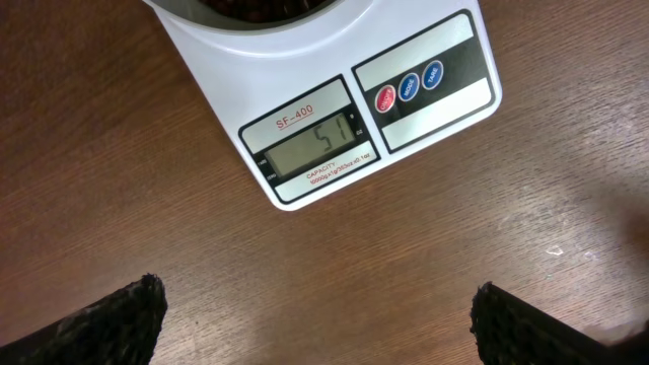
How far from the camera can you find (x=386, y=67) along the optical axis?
0.18 meters

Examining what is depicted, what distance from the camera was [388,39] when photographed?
0.18 m

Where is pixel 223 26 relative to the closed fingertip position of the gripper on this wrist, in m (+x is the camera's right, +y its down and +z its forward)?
(-0.038, -0.094, 0.030)

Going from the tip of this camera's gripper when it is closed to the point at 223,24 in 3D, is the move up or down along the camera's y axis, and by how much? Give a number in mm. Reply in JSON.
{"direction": "up", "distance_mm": 97}

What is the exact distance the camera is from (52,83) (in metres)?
0.21

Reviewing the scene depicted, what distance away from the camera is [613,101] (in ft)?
0.67

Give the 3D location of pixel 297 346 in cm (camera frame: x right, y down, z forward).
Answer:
(-2.2, 12.8, 25.8)

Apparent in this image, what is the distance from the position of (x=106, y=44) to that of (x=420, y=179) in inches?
8.46

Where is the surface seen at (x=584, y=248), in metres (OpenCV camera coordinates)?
(0.185, 0.046, 0.232)

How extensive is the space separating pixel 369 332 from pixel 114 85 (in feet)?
0.81

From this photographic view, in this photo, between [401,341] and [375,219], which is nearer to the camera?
[375,219]

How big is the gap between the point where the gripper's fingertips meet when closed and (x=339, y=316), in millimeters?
169

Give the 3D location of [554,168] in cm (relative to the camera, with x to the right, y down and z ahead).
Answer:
(15.2, -1.0, 21.6)

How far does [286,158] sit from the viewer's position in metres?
0.20

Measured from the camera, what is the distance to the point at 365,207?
0.23 metres

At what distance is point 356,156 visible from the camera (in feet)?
0.66

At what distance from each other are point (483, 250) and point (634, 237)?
105mm

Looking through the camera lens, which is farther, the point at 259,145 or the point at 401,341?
the point at 401,341

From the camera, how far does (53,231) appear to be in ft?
0.77

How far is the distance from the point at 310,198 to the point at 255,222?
0.05 m

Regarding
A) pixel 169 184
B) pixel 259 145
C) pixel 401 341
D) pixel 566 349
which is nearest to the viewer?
pixel 566 349

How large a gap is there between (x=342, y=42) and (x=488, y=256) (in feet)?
0.58

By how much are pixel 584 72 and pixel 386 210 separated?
0.15m

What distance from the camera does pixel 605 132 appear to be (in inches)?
8.24

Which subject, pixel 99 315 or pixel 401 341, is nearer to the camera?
pixel 99 315

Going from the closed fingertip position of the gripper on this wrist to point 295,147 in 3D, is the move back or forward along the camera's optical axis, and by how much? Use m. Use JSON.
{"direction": "forward", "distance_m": 0.101}

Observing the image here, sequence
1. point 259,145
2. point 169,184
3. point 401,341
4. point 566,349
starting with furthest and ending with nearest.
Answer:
point 401,341 > point 169,184 > point 259,145 > point 566,349
